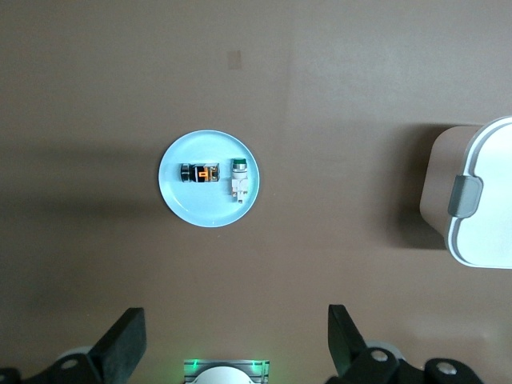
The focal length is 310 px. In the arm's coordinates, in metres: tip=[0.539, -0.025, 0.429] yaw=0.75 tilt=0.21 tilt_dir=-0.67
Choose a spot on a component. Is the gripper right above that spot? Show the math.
Component: pixel (238, 174)
Spot straight below the gripper: (244, 161)
Gap right in the image ≈ -0.011 m
Gap up in the image ≈ -0.020 m
Image right, in the arm's axes = (cos(yaw), sin(yaw)) = (cos(0.75), sin(0.75)) = (0.732, 0.682)
Image up, in the arm's axes = (-sin(yaw), cos(yaw)) = (-0.682, 0.732)
Move = gap right × image right + gap up × image up = -0.011 × (0.732, 0.682) + (-0.020) × (-0.682, 0.732) = (0.006, -0.022) m
Goal = tip + move = (0.539, -0.025) + (0.006, -0.022) = (0.545, -0.047) m
Distance to move = √(0.006² + (-0.022)²) = 0.023 m
Lined up (within 0.02 m)? 0.023 ≥ 0.02, so no
